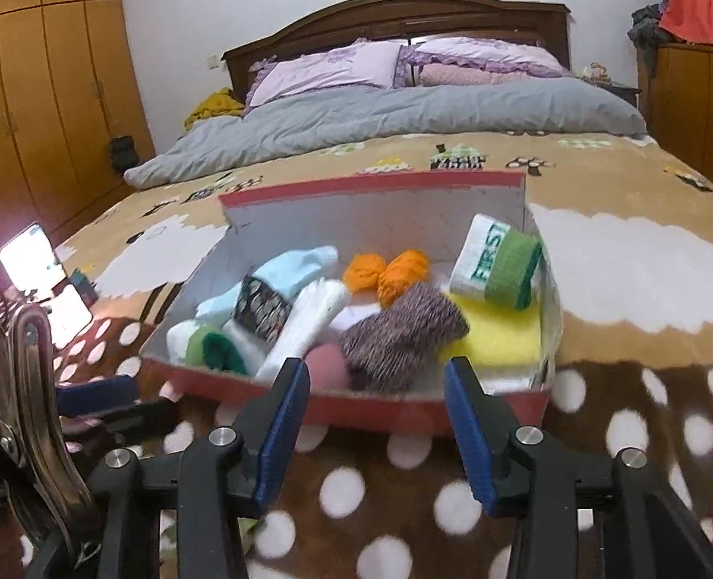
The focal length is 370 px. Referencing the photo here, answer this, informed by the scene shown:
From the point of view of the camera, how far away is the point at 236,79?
6.706ft

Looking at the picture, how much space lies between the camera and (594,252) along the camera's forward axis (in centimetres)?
30.8

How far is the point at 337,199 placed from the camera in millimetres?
301

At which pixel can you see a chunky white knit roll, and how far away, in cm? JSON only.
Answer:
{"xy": [313, 316], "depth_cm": 23.5}

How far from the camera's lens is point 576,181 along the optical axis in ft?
1.547

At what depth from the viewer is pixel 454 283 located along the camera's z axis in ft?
0.750

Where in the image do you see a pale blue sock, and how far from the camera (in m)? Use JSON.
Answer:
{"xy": [292, 265], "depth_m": 0.305}

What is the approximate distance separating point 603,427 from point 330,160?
769 millimetres

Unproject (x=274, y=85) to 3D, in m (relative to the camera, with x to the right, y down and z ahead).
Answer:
(-0.390, -0.925, 1.463)

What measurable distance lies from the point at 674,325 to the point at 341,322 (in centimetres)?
27.3

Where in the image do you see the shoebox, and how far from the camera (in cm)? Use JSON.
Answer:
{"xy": [378, 411], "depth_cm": 18.6}

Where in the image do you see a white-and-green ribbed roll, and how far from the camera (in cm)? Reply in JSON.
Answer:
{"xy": [497, 263], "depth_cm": 21.3}

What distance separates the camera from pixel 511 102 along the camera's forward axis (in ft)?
2.536

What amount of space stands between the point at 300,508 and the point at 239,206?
0.264 meters

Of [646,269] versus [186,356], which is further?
[646,269]

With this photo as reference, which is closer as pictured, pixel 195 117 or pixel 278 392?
pixel 278 392

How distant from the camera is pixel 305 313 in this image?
0.242 meters

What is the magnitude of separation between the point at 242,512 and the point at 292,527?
136 mm

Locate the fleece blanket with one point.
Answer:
[675, 437]

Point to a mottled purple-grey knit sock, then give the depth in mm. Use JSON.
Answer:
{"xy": [401, 334], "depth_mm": 185}

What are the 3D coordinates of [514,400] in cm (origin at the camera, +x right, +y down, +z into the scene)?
(7.5, 5.4, 15.8)

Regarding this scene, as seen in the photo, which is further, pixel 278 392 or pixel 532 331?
pixel 532 331

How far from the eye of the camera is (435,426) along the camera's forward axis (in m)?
0.187
